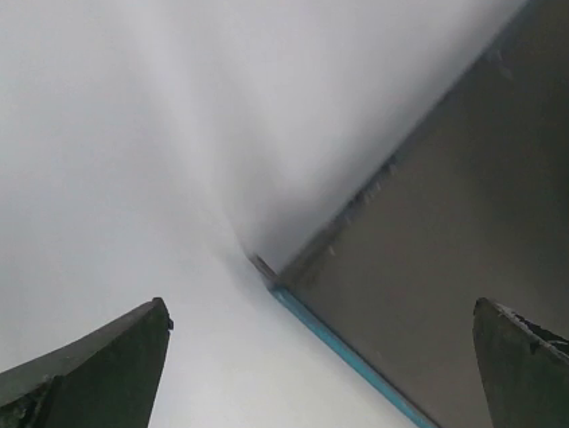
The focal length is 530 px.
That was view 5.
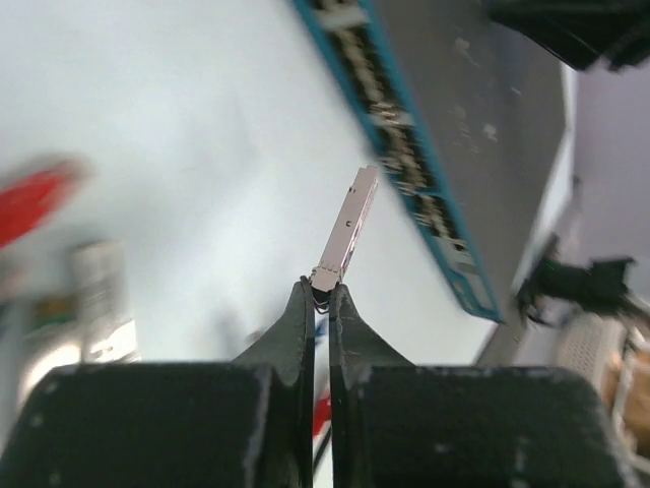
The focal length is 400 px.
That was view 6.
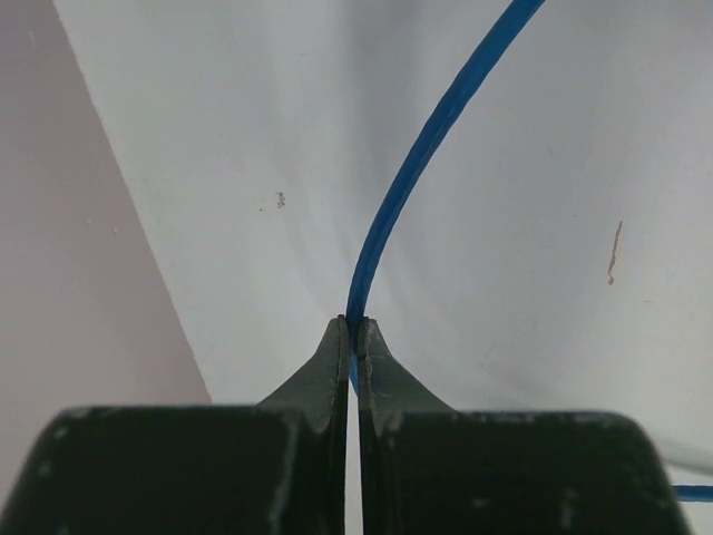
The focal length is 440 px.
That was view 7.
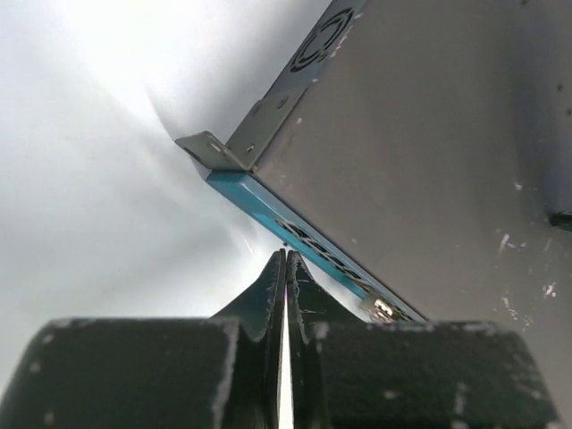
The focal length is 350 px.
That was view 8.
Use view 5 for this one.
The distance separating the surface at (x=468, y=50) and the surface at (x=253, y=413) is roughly 25 cm.
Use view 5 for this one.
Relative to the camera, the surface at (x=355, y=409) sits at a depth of 29 cm.
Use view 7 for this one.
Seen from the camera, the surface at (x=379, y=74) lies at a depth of 16 cm.
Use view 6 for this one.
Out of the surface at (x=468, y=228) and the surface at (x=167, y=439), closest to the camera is the surface at (x=167, y=439).
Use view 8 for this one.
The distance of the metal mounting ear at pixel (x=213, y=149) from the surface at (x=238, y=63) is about 6 cm.
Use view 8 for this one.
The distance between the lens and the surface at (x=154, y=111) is 15 cm.
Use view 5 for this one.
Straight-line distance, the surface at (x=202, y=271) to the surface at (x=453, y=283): 13 cm.
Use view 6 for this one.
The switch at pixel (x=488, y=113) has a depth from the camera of 31 cm.
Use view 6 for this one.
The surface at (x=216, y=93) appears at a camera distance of 18 cm.
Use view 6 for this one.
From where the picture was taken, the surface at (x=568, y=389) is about 3 cm away.
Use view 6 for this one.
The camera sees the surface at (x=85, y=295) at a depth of 14 cm.
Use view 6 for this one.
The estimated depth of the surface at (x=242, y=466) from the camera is 3 cm.
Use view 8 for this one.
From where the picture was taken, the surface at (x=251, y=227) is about 17 cm away.
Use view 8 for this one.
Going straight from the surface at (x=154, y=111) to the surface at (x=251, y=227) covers 7 cm.
